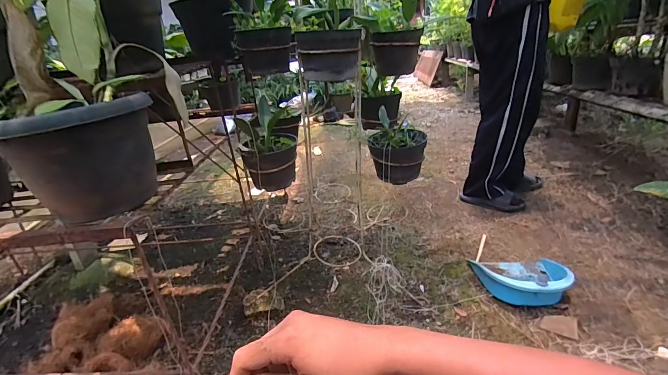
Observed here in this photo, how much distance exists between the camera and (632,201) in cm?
144.9

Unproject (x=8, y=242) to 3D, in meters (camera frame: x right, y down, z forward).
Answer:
(-0.537, 0.090, 0.553)

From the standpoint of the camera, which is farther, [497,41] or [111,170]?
[497,41]

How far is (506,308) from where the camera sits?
0.97 meters

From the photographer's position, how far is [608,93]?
1637mm

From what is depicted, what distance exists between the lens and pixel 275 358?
276mm

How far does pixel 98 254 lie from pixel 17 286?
0.29 metres

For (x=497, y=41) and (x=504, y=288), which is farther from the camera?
(x=497, y=41)

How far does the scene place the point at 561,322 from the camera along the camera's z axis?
0.91 metres

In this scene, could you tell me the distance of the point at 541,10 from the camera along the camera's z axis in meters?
1.21

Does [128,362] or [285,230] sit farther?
[285,230]

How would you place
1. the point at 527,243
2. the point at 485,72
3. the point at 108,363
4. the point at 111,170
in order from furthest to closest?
1. the point at 485,72
2. the point at 527,243
3. the point at 108,363
4. the point at 111,170

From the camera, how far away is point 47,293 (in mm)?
1157

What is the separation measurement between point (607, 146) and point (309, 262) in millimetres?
2203

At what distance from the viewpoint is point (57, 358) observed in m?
0.84

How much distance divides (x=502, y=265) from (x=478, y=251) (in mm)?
97

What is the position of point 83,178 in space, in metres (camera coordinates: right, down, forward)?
(-0.380, -0.014, 0.510)

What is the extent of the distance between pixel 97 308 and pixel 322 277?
0.67m

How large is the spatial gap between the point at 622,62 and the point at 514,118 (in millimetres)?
754

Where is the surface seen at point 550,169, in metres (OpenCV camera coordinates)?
(1.207, -0.103, 1.870)

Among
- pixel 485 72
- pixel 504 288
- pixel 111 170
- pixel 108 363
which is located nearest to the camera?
pixel 111 170

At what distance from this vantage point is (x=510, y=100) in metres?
1.32

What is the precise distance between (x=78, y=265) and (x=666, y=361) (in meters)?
1.75
